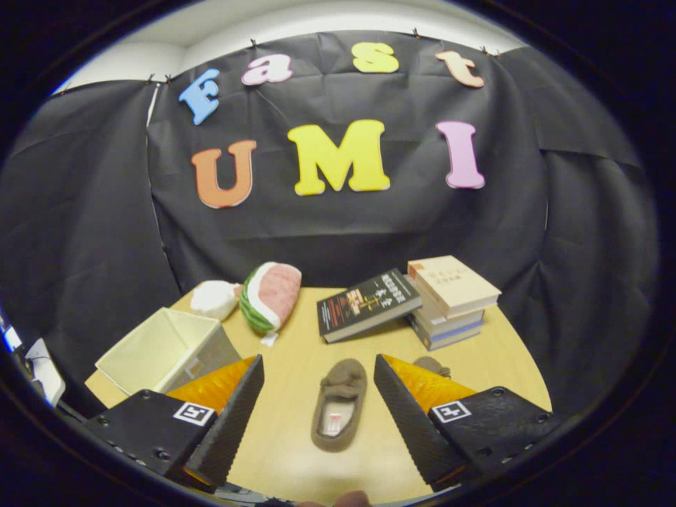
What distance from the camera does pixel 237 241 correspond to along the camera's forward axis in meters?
0.895

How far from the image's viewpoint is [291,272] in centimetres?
71.9

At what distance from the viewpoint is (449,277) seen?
54.9 centimetres

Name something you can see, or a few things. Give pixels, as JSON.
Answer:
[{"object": "table", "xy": [291, 451]}]

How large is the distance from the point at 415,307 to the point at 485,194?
0.606 m

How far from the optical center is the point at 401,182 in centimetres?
75.5

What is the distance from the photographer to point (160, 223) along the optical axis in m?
0.892

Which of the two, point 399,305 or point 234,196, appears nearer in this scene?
point 399,305

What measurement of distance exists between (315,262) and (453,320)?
57.1 centimetres

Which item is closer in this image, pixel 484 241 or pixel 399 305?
pixel 399 305

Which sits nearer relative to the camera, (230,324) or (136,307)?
(230,324)

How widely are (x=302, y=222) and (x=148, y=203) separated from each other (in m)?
0.834

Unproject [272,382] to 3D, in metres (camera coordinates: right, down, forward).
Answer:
(-0.132, 0.310, 0.387)

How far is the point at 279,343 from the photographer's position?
528 millimetres

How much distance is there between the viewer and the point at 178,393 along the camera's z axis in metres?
0.069

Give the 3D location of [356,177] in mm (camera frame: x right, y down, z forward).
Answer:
(69, -313, 771)

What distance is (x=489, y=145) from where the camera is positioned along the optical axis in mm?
642

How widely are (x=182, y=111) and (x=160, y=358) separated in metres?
1.255
